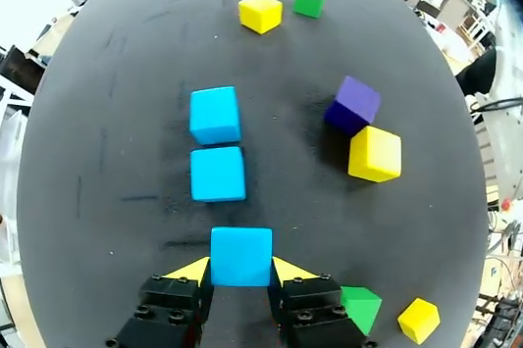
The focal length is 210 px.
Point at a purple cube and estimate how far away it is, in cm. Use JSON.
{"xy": [353, 109], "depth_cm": 12.0}
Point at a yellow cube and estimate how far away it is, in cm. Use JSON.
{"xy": [260, 10], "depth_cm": 14.0}
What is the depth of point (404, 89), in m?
0.15
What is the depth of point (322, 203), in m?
0.14
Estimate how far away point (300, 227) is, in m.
0.14
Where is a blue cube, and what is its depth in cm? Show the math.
Pixel: (240, 250)
Opposite edges: (210, 257), (271, 257)
Size in the image = 271 - 210 = 61 px
Real size ≈ 2.9 cm
Distance from the camera = focal length · real size / size in the image = 210 · 2.9 / 61 = 10.0 cm
